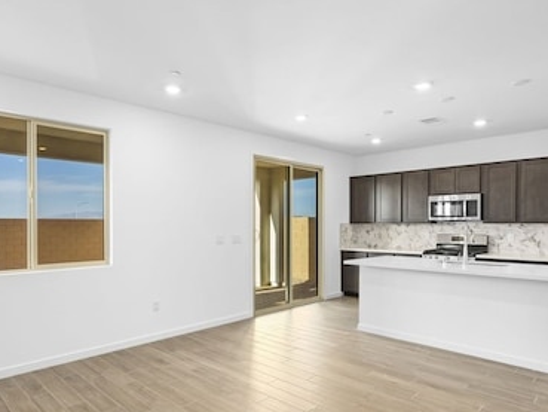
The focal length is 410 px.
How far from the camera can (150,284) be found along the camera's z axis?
15.0 ft

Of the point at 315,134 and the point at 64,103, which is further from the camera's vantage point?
the point at 315,134

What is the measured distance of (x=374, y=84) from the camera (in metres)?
4.05

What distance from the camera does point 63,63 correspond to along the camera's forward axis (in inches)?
132

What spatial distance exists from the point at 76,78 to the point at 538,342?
4969 mm

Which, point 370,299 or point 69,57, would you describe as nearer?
point 69,57

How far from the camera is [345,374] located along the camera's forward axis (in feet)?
12.1

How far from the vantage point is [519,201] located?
624 centimetres

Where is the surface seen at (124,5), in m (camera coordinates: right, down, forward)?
(-0.95, -1.25, 2.54)

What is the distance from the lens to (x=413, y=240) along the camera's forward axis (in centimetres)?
749

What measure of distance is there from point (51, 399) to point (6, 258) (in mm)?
1459

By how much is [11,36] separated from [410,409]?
399 cm

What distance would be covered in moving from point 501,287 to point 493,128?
8.97ft

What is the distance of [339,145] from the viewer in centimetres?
705

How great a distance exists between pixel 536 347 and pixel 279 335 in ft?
8.50

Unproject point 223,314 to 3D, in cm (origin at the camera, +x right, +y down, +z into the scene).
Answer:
(-70, 148, 540)

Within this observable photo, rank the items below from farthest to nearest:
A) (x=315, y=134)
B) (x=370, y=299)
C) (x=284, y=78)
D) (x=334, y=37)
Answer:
1. (x=315, y=134)
2. (x=370, y=299)
3. (x=284, y=78)
4. (x=334, y=37)

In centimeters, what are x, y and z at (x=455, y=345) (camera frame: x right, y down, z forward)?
(193, 151, 444)

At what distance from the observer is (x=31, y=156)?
375 cm

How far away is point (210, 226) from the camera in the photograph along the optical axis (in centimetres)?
530

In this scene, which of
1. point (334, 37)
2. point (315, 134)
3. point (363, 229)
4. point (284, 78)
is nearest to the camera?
point (334, 37)

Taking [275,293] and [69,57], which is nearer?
[69,57]

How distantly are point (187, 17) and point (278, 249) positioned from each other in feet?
15.0
